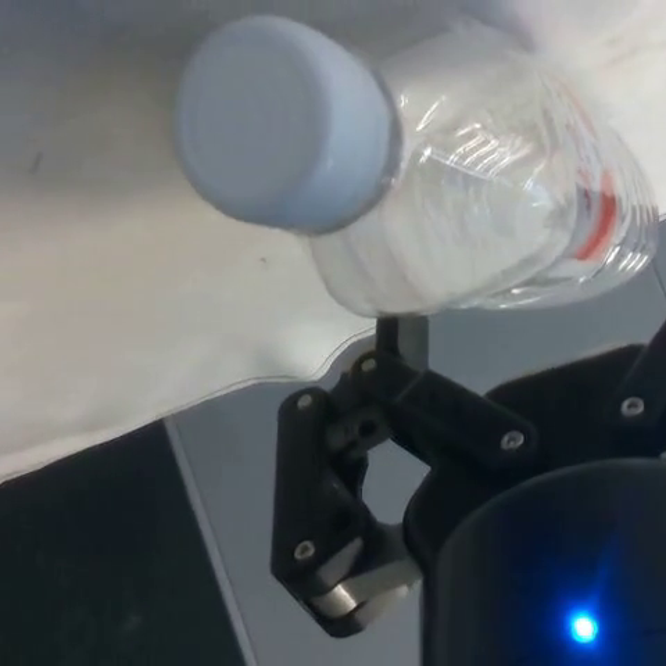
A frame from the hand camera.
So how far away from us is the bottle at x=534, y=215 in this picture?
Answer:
7.0 in
